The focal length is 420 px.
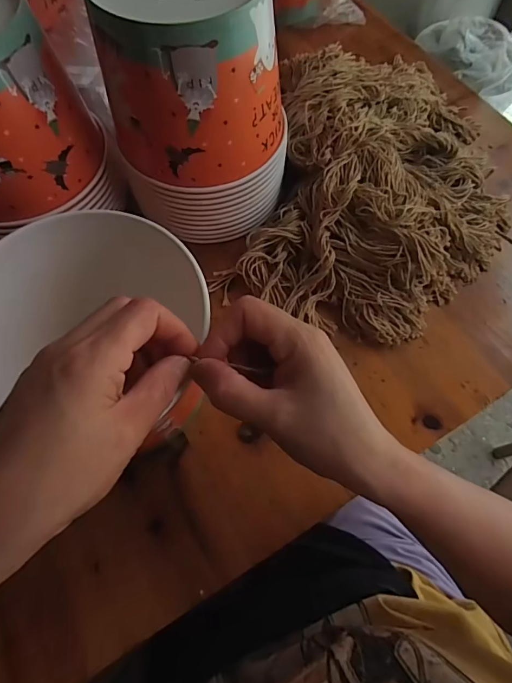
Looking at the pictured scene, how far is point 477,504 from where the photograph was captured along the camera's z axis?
0.26 metres

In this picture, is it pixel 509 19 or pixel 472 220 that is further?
pixel 509 19

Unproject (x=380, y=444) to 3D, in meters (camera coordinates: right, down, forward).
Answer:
(0.068, 0.055, 0.235)

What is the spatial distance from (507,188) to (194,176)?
363mm

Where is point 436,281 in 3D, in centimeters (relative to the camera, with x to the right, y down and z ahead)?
(17.6, -5.9, 40.0)

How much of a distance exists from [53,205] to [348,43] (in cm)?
46.6

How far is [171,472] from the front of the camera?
0.36 m

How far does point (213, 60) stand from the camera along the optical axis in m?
0.27

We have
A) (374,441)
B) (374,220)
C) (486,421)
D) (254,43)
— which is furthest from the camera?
(486,421)

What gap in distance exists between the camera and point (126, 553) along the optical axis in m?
0.34

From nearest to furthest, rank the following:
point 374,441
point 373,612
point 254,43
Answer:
point 374,441, point 254,43, point 373,612

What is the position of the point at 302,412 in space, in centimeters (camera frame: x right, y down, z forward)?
(2.4, 3.6, 22.3)

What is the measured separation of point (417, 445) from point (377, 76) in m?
0.40

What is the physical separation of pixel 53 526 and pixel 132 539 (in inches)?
7.33

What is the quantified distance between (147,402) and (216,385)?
36 mm

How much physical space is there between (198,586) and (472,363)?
296 mm

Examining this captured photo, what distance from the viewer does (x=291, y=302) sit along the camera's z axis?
0.40m

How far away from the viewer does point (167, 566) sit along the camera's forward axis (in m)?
0.34

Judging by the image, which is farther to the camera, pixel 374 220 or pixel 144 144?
pixel 374 220

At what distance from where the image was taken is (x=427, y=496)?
241 mm

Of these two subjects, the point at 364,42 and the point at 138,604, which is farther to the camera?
the point at 364,42

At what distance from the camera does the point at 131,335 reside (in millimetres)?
203

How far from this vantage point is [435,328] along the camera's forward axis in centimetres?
40.0
